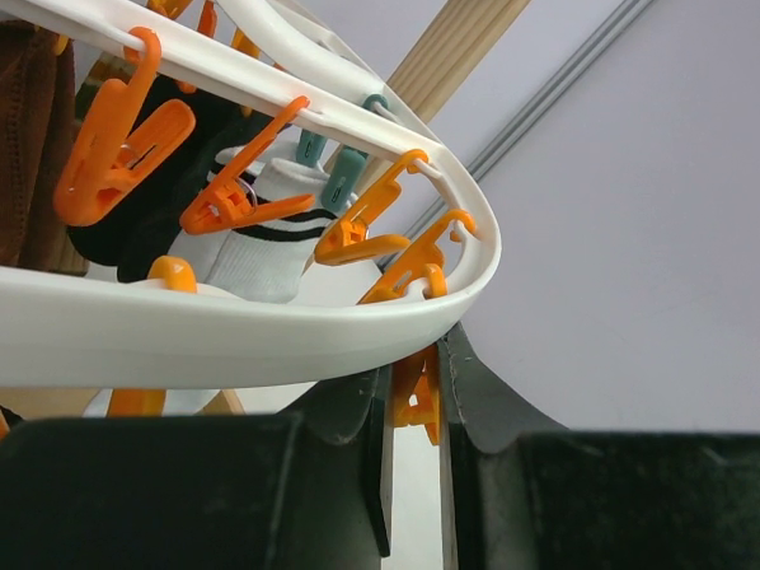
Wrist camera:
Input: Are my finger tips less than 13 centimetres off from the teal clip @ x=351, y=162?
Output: Yes.
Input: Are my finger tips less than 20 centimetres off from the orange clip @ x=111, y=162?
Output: Yes.
